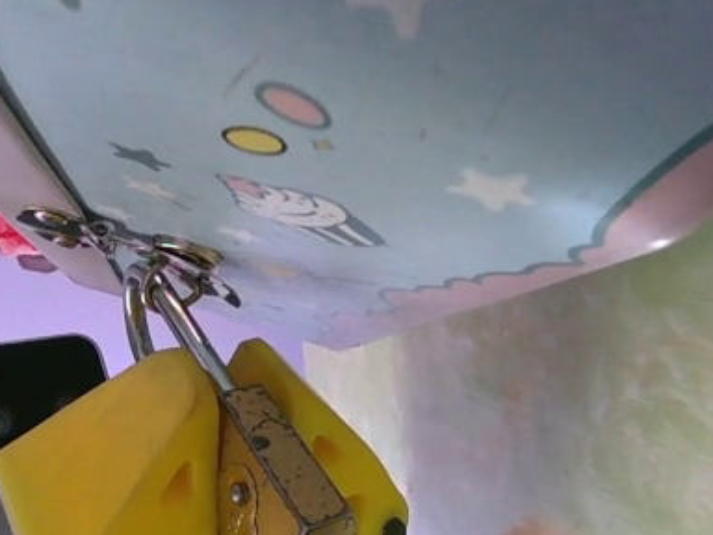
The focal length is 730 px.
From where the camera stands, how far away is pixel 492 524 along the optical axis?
0.24 metres

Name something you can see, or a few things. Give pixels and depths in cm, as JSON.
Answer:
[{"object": "padlock", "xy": [275, 513], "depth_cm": 8.6}]

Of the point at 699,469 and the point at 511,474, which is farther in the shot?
the point at 511,474

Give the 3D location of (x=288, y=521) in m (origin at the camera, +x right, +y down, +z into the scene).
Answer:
(-0.008, 0.030, 0.084)

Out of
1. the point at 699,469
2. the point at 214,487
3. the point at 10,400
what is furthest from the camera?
the point at 10,400

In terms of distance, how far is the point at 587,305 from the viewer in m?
0.17

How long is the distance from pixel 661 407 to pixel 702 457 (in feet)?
0.04

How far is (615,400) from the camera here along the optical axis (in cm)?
16.3

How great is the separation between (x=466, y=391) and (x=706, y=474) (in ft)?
0.40

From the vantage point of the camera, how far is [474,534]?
260mm

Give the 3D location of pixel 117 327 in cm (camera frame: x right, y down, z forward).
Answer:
(-22.4, 5.7, 67.2)

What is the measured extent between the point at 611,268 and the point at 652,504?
52 millimetres

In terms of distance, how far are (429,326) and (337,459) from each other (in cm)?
18.2

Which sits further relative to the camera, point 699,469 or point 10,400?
point 10,400

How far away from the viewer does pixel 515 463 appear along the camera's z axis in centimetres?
22.0

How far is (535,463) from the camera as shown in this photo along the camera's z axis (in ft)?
0.68

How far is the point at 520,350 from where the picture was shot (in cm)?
20.8

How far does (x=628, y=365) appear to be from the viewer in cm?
15.7
